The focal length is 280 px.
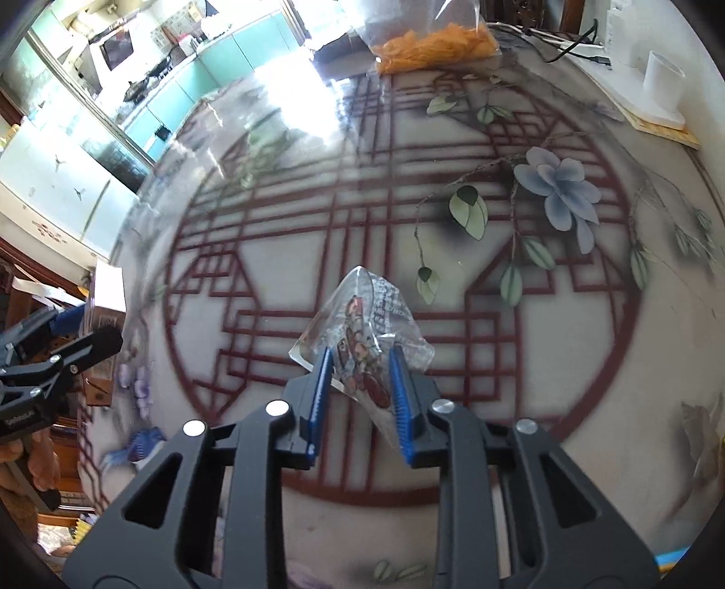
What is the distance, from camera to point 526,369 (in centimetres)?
12.5

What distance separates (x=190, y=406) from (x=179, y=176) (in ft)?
1.075

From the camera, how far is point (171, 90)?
1.441 meters

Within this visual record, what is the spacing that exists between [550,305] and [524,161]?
0.115 meters

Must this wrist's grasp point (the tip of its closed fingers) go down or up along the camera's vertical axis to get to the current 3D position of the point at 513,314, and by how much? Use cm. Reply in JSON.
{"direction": "up", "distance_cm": 2.0}

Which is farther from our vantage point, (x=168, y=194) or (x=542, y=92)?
(x=168, y=194)

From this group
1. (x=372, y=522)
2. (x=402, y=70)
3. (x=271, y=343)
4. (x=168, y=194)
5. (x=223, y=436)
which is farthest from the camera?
(x=168, y=194)

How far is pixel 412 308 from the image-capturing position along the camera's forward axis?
6.19 inches

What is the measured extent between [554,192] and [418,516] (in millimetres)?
224

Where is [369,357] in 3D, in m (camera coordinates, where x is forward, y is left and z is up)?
(0.117, -0.004, -0.031)

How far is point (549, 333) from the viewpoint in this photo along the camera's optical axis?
0.418 ft

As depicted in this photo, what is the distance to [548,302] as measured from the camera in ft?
0.438

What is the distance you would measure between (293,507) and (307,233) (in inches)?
7.48

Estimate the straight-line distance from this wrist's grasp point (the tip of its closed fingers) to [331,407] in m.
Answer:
0.043

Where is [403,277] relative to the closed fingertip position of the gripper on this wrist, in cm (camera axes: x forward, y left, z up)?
(3.7, -2.4, 4.1)

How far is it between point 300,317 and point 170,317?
147 mm

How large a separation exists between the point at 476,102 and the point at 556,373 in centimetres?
24.3

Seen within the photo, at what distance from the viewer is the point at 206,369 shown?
0.183 metres

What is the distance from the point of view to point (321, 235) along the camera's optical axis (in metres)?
0.196

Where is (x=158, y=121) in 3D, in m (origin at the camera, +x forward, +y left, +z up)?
(1.422, 1.540, 1.235)

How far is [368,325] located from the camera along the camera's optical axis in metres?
0.122

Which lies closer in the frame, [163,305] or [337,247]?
[337,247]

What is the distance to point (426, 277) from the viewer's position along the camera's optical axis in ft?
0.530

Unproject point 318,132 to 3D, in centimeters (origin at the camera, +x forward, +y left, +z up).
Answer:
(25.2, 4.3, 15.4)

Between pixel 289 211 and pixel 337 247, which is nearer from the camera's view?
pixel 337 247

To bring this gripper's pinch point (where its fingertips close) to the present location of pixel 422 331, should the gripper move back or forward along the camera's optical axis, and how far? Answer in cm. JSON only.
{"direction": "forward", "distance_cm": 2.1}

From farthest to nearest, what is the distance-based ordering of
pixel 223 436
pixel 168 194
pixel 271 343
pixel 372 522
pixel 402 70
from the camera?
pixel 168 194
pixel 402 70
pixel 271 343
pixel 372 522
pixel 223 436
